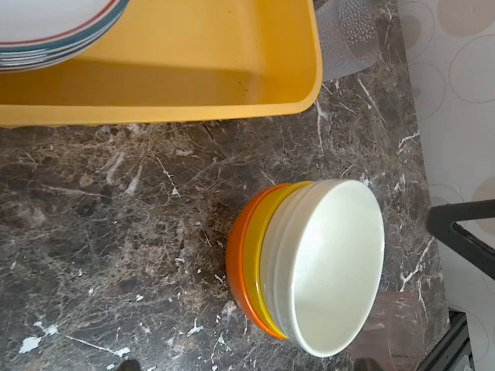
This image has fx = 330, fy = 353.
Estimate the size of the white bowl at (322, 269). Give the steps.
Physical size: about 10.9 cm
Opposite edges: (323, 181), (323, 356)
Size in the image = 356 - 181 = 175 px
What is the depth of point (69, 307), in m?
0.21
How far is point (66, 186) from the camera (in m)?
0.22
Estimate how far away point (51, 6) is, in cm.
18.8
